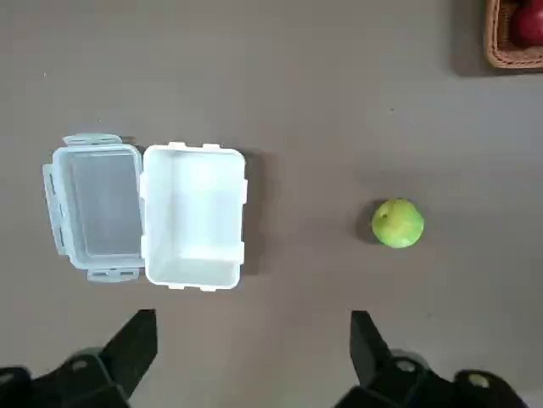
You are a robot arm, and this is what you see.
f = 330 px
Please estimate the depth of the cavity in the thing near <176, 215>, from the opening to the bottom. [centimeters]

10.1 centimeters

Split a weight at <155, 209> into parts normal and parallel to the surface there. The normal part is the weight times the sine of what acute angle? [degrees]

5°

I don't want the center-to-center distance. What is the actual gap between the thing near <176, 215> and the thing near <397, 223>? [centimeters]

22.0 centimeters

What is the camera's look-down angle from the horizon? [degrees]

80°

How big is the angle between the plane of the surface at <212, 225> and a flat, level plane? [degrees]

0°

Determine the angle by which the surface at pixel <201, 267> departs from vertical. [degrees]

8°

